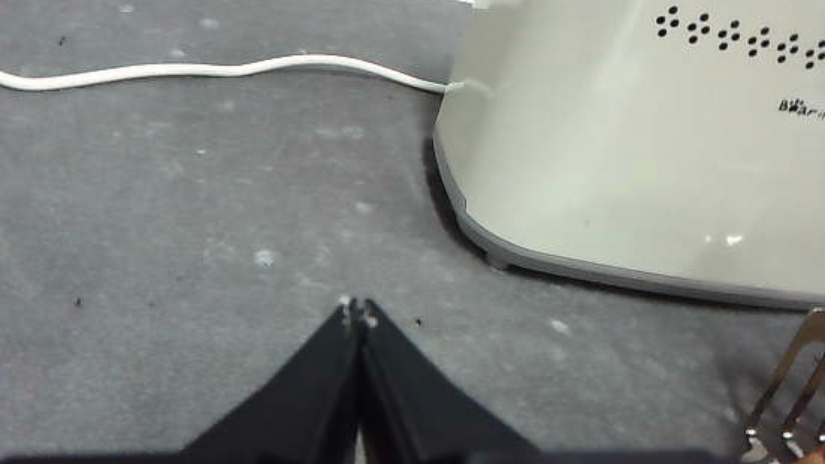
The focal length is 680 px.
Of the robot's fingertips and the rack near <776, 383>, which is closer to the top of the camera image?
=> the robot's fingertips
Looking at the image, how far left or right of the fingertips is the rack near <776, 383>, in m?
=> right 0.189 m
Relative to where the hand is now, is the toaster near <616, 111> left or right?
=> right
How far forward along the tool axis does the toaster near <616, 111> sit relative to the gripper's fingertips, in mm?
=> 175 mm
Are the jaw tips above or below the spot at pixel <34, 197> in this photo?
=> below
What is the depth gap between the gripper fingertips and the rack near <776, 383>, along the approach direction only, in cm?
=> 14.3 cm
